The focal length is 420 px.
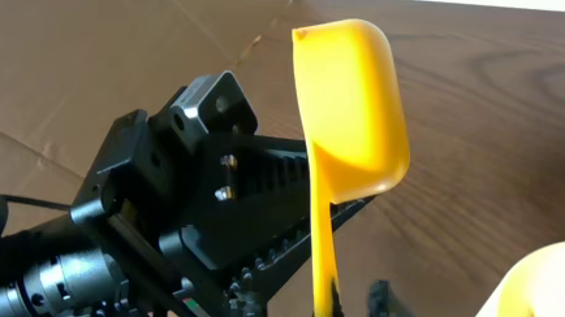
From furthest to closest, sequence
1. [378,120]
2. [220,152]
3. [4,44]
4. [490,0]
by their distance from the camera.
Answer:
[4,44] > [490,0] > [220,152] > [378,120]

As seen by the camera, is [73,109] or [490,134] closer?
[490,134]

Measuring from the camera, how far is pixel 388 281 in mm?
456

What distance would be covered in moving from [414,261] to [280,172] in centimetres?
32.7

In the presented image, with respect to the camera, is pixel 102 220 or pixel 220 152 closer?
pixel 102 220

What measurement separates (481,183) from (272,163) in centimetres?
35.5

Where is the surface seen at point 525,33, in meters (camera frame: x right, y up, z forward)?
(0.310, 0.160, 0.530)

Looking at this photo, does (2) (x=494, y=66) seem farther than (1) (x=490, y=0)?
No

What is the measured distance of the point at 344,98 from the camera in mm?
134

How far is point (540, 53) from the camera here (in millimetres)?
499

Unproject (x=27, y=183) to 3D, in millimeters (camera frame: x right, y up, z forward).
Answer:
(-468, -48, 794)

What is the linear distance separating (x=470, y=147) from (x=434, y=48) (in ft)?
0.629

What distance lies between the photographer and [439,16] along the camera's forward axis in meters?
0.642

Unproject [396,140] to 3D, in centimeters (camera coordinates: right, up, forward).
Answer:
(3.7, 0.6, 13.6)

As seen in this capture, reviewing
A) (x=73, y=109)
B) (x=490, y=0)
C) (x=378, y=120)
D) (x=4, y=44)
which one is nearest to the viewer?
(x=378, y=120)

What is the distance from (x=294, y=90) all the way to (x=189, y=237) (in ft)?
2.072

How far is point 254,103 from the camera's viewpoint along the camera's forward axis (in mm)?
817

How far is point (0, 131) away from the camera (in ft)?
2.439

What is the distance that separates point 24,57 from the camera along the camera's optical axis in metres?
0.727

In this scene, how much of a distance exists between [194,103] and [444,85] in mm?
441

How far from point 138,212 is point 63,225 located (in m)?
0.053

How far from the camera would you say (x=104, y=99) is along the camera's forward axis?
32.16 inches

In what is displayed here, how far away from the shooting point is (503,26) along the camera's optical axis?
1.829ft
